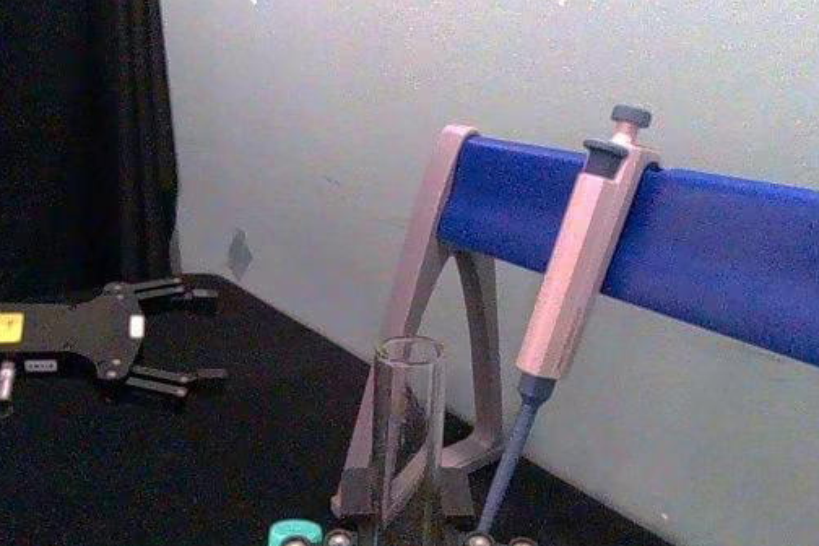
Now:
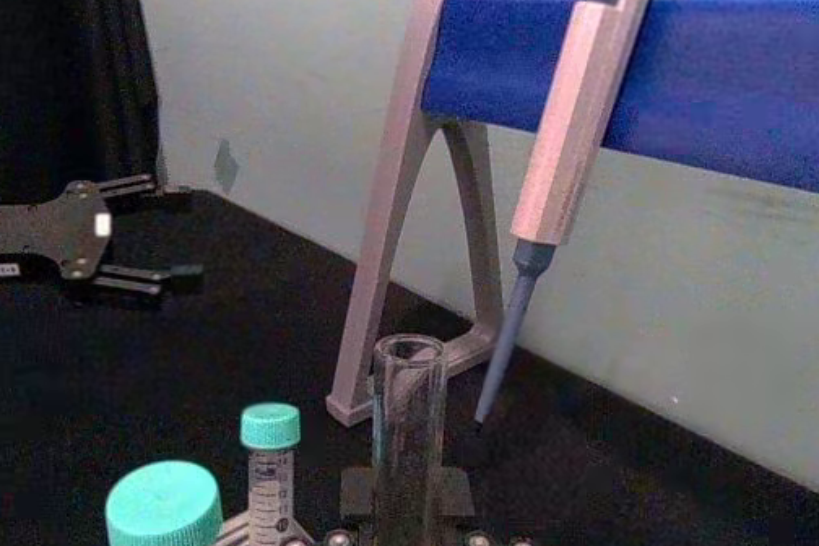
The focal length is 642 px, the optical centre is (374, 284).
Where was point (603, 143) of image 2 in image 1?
[601, 291]
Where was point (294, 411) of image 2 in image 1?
[314, 527]
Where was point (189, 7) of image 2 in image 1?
[217, 107]
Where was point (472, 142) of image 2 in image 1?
[480, 267]
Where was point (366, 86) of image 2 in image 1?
[380, 197]
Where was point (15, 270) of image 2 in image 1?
[53, 366]
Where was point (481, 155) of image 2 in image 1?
[488, 277]
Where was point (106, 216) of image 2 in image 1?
[140, 318]
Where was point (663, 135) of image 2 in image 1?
[654, 290]
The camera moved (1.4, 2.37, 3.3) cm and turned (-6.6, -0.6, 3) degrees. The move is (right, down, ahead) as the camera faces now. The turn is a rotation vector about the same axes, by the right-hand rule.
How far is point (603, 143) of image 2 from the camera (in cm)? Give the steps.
In image 1: (601, 291)
Lens distortion: small
Corrected for the turn = (601, 291) rotated by (6.6, 0.6, -3) degrees = (608, 204)
Disparity in y = 204 - 143 = 61 px
Pixels from centre = 204 - 284 = -80 px
Depth = (focal length · move down - pixels from centre · move ahead) / disparity = (642 · 2.37 - (-80) · 3.3) / 61 = (1521.54 - (-264)) / 61 = 1785.54 / 61 = 29.3 cm
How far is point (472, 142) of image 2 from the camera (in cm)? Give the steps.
In image 1: (480, 267)
Lens distortion: small
Corrected for the turn = (480, 267) rotated by (6.6, 0.6, -3) degrees = (485, 187)
Disparity in y = 187 - 142 = 45 px
Pixels from centre = 187 - 284 = -97 px
Depth = (focal length · move down - pixels from centre · move ahead) / disparity = (642 · 2.37 - (-97) · 3.3) / 45 = (1521.54 - (-320.1)) / 45 = 1841.64 / 45 = 40.9 cm
